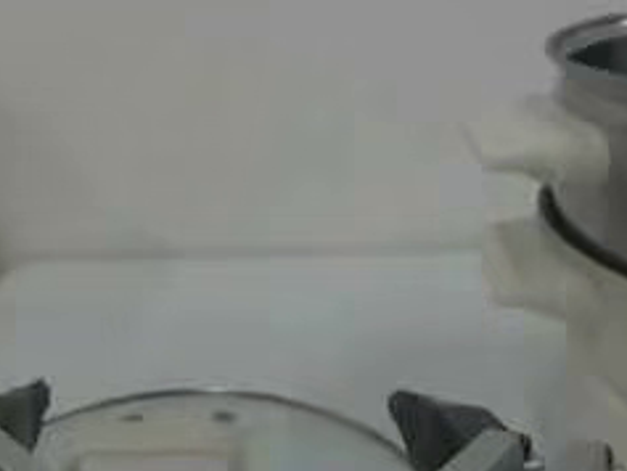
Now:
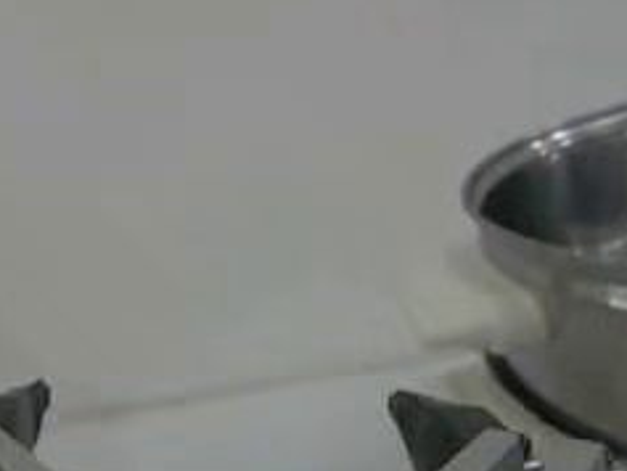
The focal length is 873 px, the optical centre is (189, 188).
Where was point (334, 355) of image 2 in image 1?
[380, 230]
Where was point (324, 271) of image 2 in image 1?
[385, 145]
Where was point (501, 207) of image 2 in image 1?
[585, 60]
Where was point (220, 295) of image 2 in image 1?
[279, 153]
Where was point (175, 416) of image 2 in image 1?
[217, 263]
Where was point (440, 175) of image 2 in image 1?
[518, 67]
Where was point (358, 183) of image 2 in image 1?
[434, 63]
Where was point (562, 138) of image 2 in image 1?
out of view
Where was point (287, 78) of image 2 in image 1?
out of view
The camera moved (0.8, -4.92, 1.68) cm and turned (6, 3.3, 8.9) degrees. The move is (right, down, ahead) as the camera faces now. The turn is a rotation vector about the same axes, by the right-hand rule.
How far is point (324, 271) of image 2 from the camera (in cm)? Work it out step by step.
Match in image 1: (385, 145)
Lens distortion: small
Corrected for the turn = (385, 145) rotated by (-6, -3.3, -8.9) degrees = (331, 211)
Shift in y = 211 - 271 = -60 px
Pixels from centre = 211 - 188 = 23 px
Depth = (focal length * move down - pixels from centre * move ahead) / shift = (873 * (-4.92) - 23 * 1.68) / (-60) = (-4295.16 - 38.64) / (-60) = -4333.8 / (-60) = 72.2 cm
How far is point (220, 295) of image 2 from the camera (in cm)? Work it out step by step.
Match in image 1: (279, 153)
Lens distortion: small
Corrected for the turn = (279, 153) rotated by (-6, -3.3, -8.9) degrees = (229, 235)
Shift in y = 235 - 295 = -60 px
Pixels from centre = 235 - 188 = 47 px
Depth = (focal length * move down - pixels from centre * move ahead) / shift = (873 * (-4.92) - 47 * 1.68) / (-60) = (-4295.16 - 78.96) / (-60) = -4374.12 / (-60) = 72.9 cm
